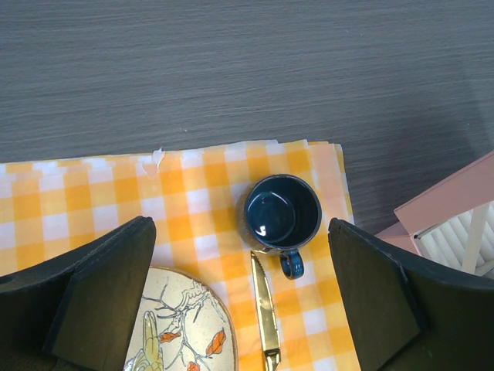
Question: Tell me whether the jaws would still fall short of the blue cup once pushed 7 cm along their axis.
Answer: yep

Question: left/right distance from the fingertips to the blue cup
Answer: Should be 4.4 cm right.

